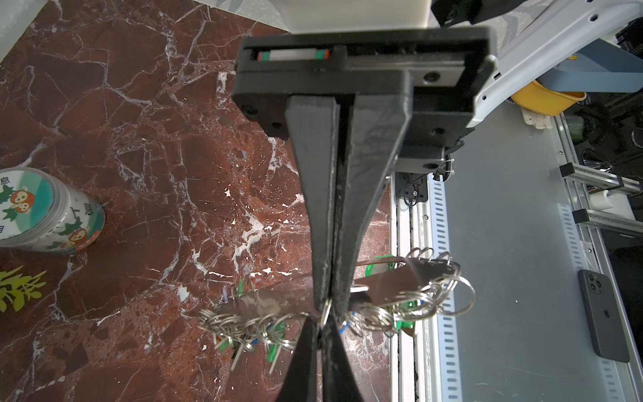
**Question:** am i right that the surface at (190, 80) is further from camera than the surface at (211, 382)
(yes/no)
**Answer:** Yes.

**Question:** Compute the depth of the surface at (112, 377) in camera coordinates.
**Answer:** Roughly 28.7cm.

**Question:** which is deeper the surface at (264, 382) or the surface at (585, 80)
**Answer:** The surface at (585, 80).

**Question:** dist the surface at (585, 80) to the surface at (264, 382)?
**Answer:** Roughly 86.2cm.

